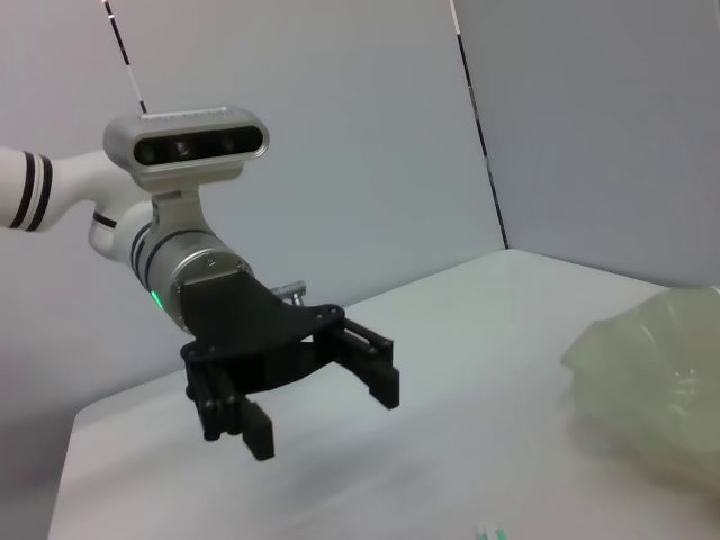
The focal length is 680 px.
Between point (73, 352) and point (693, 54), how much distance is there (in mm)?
723

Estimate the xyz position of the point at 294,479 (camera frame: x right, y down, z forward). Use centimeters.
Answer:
(-5.6, 15.9, 52.3)

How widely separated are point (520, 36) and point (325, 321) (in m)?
0.50

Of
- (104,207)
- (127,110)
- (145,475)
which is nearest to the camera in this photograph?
(104,207)

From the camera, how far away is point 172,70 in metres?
0.80

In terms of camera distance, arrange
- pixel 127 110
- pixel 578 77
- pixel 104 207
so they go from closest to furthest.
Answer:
pixel 104 207
pixel 578 77
pixel 127 110

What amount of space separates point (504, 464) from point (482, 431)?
0.163 ft

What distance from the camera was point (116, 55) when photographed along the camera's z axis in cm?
77.9

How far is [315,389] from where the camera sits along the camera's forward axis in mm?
671

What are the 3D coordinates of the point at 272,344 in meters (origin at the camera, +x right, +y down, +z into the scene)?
(-0.054, 0.041, 0.385)

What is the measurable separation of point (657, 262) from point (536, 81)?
0.24 metres

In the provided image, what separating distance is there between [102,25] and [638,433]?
0.69 meters

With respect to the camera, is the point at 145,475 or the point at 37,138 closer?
the point at 145,475

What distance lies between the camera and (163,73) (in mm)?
798

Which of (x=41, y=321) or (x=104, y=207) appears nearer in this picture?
(x=104, y=207)

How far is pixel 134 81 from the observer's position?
31.12 inches

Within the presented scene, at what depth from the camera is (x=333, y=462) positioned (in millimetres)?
531

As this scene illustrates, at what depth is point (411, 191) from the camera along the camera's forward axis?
0.91 meters

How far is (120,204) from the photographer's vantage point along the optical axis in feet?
1.68

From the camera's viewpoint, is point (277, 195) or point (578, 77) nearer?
point (578, 77)

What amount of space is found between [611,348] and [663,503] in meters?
0.13

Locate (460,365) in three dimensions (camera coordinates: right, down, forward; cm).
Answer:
(8.7, 8.7, 63.7)

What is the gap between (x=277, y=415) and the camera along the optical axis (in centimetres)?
64.0
